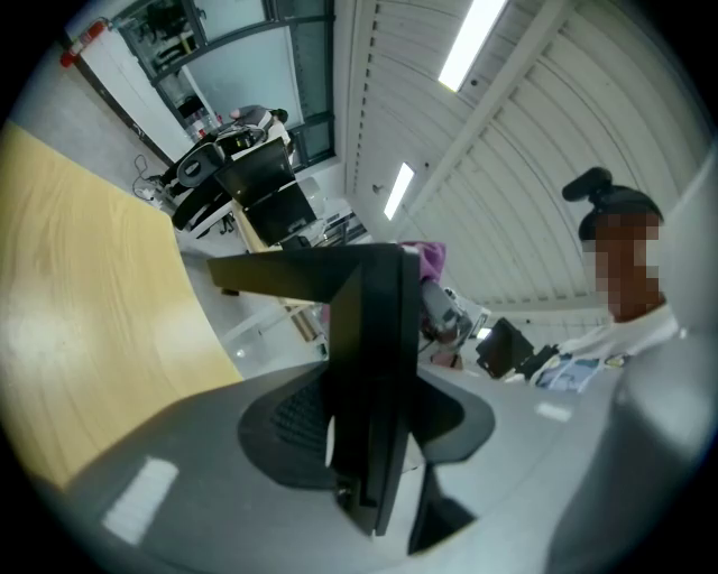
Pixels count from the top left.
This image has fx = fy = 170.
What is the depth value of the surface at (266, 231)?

115 cm

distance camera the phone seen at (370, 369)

8 cm

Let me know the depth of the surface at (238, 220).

101 cm

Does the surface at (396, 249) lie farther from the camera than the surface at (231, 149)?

no

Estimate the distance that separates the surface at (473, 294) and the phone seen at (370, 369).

281 cm

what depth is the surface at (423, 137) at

153 cm

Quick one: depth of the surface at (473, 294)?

228 cm

